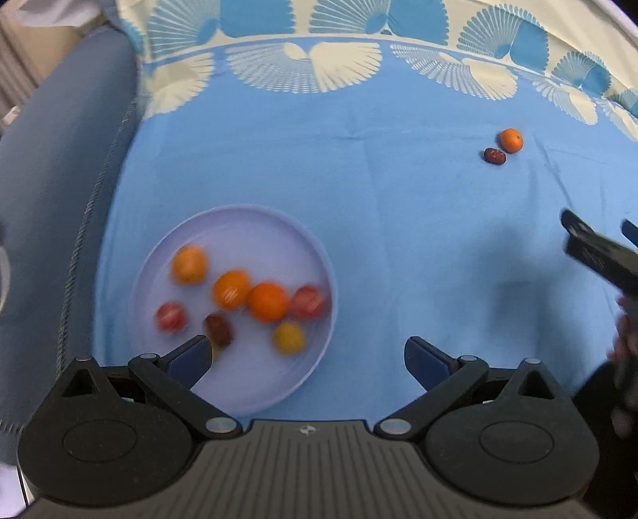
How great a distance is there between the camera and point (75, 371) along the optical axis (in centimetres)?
7.1

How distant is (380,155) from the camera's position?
0.348 m

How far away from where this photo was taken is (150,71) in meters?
0.402

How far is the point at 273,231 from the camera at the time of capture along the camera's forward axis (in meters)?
0.293

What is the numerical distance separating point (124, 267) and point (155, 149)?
19.3 cm

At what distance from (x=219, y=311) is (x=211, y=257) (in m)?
0.058

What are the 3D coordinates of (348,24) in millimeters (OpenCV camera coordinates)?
(70, -446, 410)

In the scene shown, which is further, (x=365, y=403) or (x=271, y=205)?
(x=271, y=205)

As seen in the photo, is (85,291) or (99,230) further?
(99,230)

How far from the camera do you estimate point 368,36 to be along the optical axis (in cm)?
43.0

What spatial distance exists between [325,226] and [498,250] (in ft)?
0.657

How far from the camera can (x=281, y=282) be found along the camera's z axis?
0.280m

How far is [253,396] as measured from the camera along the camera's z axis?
238 millimetres

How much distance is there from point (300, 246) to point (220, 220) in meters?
0.090

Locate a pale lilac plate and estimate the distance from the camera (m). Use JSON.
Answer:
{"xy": [243, 220], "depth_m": 0.298}

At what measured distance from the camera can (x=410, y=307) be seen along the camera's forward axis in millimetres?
270

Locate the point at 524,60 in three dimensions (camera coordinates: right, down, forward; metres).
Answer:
(0.505, -0.483, 0.428)

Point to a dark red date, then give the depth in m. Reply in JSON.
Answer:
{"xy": [495, 156], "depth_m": 0.327}

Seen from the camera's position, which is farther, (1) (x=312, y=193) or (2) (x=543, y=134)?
(2) (x=543, y=134)
